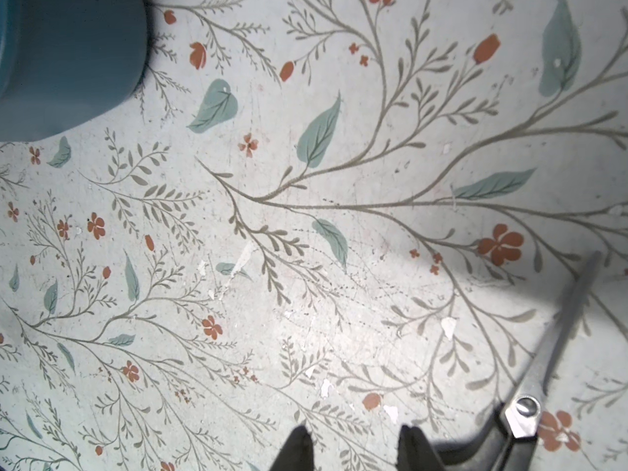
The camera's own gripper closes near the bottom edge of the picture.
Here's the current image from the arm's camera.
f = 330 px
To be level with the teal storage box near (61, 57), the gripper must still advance 9.5 centimetres.
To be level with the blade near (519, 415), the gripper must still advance 3.1 centimetres.
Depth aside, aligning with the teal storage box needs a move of 12.7 centimetres to the left and 9.5 centimetres up.
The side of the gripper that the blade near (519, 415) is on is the right.
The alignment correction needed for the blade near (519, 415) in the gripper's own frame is 6.5 centimetres to the right and 2.7 centimetres down.
